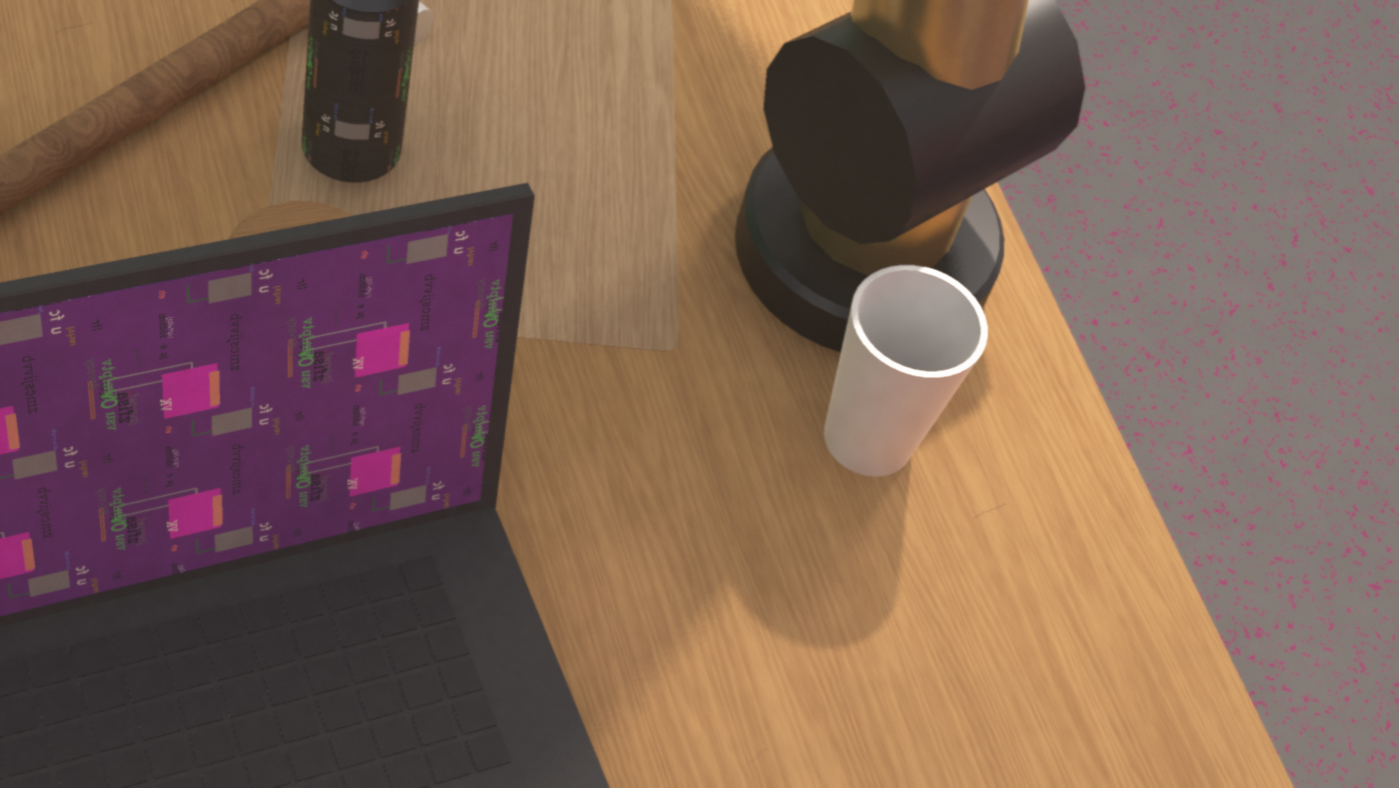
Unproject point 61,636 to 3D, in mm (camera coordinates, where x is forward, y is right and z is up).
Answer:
(992, -282, -107)

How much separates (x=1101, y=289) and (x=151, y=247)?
50.39 inches

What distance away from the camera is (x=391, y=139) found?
1.169 meters

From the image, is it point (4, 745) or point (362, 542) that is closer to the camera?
point (4, 745)

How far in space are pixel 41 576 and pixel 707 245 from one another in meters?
0.405

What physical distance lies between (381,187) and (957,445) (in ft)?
1.090

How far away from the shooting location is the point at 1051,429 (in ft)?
3.867

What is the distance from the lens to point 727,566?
1092mm

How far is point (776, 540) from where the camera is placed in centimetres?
110.6

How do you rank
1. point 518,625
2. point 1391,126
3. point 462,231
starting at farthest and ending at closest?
point 1391,126 → point 518,625 → point 462,231

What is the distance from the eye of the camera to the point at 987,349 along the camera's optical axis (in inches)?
47.33

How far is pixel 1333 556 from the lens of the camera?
6.841ft

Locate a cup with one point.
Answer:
(886,392)

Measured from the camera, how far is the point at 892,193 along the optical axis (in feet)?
3.532

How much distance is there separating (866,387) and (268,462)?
288 millimetres

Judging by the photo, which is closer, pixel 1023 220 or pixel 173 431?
pixel 173 431

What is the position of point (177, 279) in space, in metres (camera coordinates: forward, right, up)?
(0.872, -0.203, 0.044)

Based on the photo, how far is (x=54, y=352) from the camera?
2.870ft
